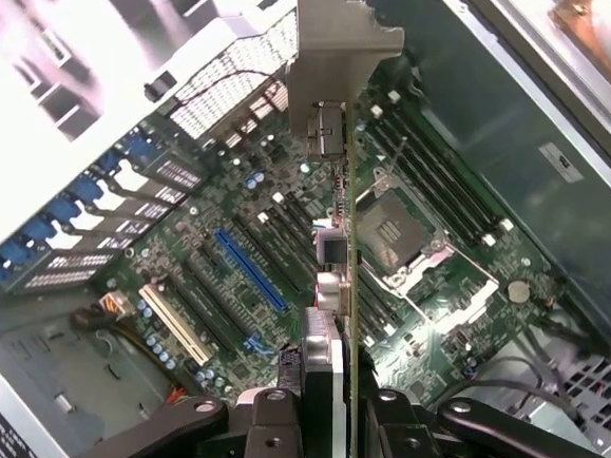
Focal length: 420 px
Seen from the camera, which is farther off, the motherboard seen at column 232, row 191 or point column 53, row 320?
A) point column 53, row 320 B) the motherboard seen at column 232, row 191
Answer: B
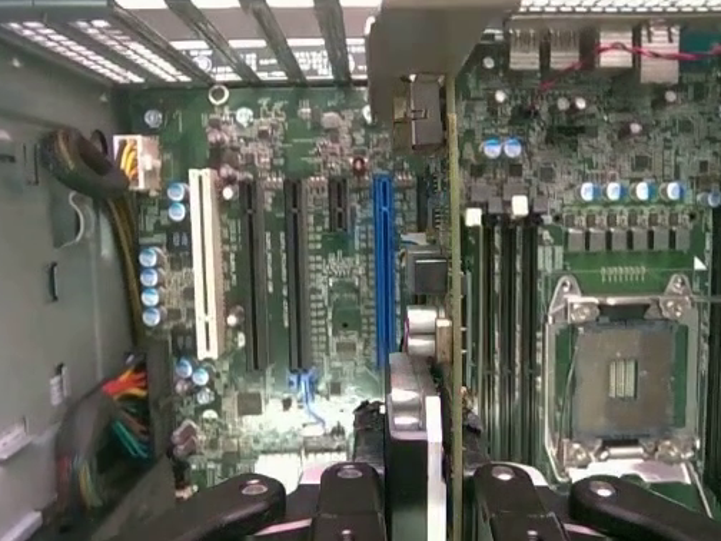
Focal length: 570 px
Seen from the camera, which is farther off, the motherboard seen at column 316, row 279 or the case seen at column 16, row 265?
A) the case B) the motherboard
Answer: B
